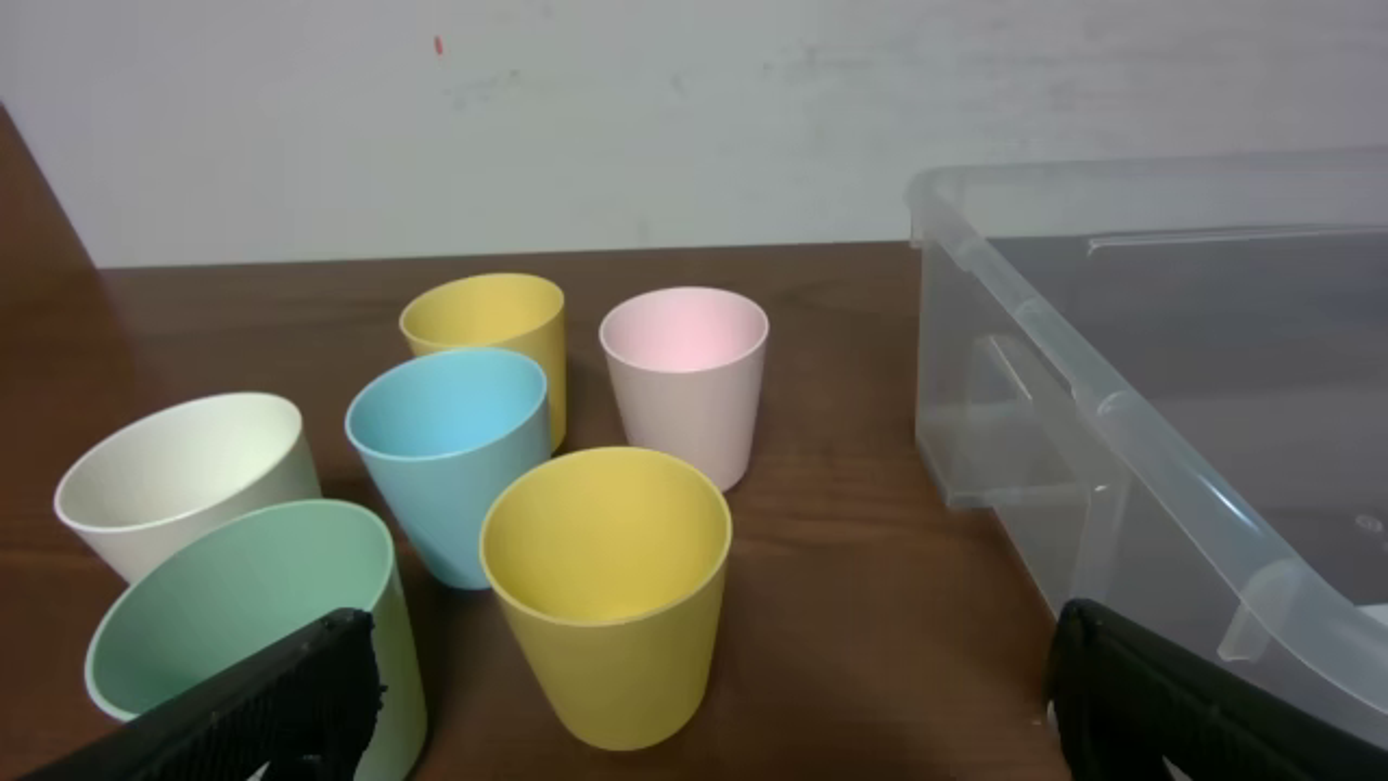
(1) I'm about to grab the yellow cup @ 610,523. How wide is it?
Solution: 6.8 cm
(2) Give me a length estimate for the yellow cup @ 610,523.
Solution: 9.8 cm
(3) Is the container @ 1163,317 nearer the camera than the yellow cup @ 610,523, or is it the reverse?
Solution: The yellow cup
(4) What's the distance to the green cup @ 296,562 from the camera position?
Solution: 23.3 cm
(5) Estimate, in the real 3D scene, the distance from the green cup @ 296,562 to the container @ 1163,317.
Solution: 41.7 cm
